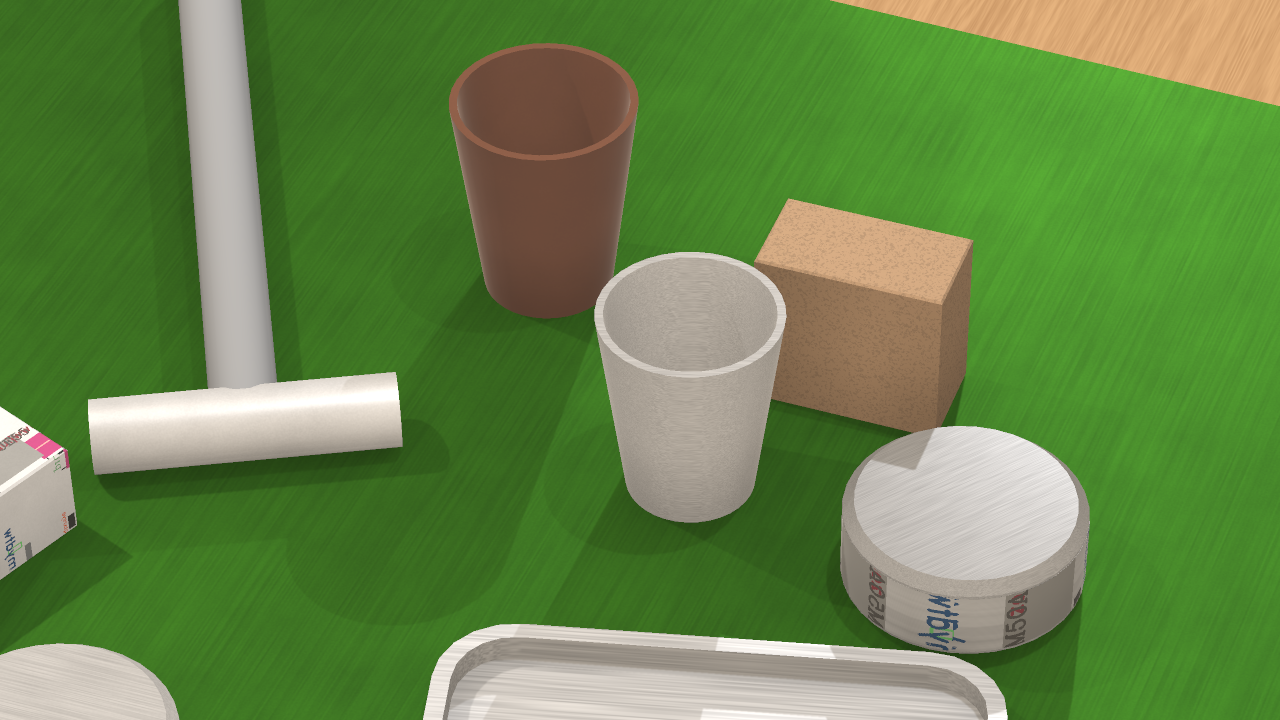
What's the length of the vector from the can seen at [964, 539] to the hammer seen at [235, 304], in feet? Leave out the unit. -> 1
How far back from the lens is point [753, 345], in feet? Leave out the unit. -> 5
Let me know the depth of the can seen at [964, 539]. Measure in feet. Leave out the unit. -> 5
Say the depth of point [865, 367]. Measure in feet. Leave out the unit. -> 5
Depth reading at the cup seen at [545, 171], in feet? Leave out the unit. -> 5
